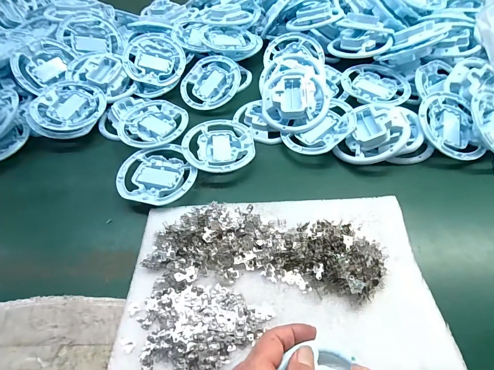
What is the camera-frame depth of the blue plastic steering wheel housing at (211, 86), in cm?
50.1
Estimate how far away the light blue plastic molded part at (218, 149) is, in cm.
41.4
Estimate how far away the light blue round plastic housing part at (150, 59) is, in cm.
51.7
